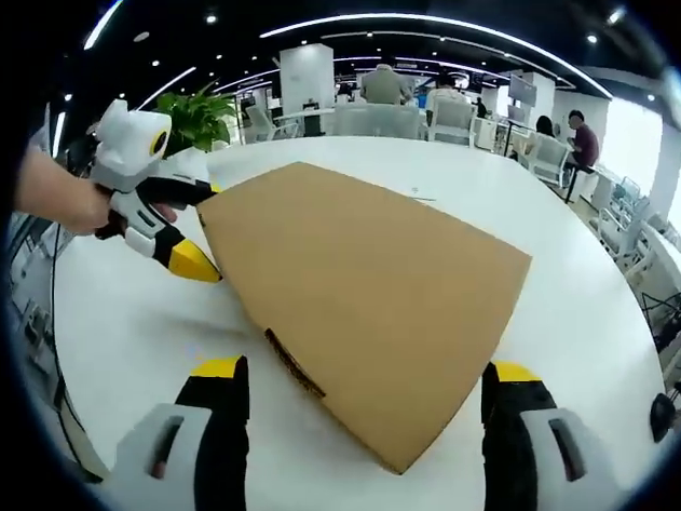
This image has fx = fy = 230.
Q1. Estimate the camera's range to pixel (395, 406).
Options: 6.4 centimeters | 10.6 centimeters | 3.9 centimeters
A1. 6.4 centimeters

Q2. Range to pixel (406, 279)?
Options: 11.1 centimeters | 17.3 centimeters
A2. 11.1 centimeters

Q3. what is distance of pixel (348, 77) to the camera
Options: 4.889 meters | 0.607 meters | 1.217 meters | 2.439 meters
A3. 4.889 meters

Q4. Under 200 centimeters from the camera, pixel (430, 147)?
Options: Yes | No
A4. Yes

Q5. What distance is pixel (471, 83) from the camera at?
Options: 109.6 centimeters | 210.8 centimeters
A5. 210.8 centimeters

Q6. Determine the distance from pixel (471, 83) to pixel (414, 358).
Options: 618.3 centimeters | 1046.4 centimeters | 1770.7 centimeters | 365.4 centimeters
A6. 365.4 centimeters

